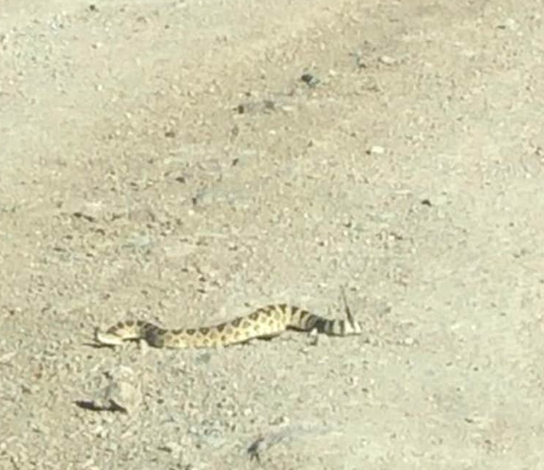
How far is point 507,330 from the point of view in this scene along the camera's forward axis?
9.19 metres

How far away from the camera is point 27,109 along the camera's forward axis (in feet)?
40.6

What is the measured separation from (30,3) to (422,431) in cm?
673

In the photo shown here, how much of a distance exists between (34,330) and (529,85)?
3.83 metres

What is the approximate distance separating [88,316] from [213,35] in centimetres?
423

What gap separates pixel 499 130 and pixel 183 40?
8.22 ft

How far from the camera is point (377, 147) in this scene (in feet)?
37.2

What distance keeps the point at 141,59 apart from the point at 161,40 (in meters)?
0.38

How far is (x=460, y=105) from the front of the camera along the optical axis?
12.0 metres

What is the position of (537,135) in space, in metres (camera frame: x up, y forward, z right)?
(0.49, 11.52, 1.30)

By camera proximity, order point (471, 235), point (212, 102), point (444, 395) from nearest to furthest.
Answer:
point (444, 395), point (471, 235), point (212, 102)

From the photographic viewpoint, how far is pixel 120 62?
1308 centimetres

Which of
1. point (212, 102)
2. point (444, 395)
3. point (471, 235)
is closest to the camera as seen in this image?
point (444, 395)

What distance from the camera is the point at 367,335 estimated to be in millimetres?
9188

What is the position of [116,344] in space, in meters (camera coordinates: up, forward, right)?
(-0.43, 9.12, -0.61)

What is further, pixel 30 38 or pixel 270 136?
pixel 30 38

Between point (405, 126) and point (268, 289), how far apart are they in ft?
7.07

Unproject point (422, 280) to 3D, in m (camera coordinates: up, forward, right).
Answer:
(-0.19, 9.72, 0.62)

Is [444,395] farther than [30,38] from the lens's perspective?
No

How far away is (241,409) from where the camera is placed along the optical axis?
8531 mm

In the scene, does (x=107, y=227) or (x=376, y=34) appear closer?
(x=107, y=227)

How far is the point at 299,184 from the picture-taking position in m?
10.9

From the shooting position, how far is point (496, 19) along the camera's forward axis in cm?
1338
